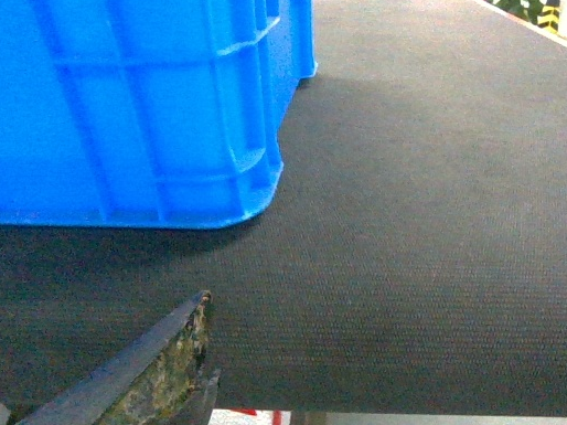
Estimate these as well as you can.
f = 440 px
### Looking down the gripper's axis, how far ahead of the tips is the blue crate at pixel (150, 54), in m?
0.120 meters more.

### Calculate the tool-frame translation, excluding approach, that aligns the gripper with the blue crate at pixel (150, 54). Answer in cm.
Aligning the claw with the blue crate at pixel (150, 54) in the gripper frame takes 9.7 centimeters to the left and 3.2 centimeters up.

